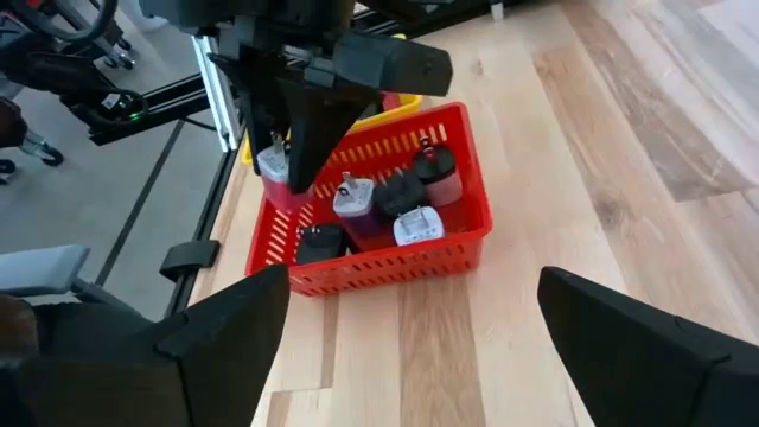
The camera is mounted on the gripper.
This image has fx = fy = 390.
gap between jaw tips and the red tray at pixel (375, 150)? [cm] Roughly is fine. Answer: 20
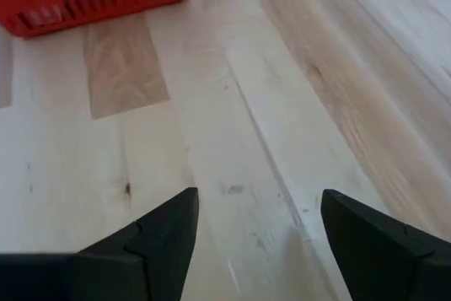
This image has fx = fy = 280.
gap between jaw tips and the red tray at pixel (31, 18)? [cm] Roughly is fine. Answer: 19
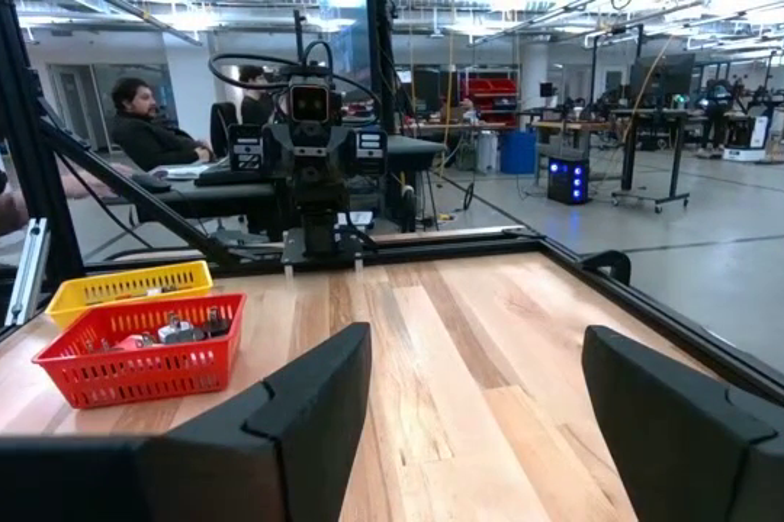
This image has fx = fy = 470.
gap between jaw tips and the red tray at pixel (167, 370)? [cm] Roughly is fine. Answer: 39
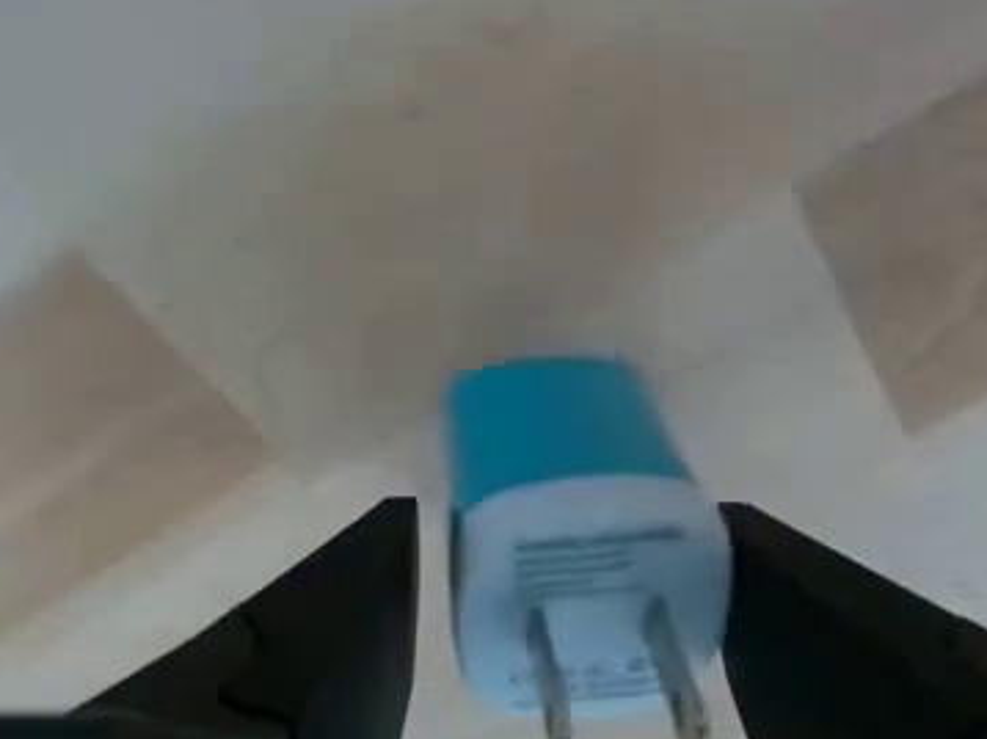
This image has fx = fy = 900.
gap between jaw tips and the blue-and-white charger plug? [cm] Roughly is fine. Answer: 2
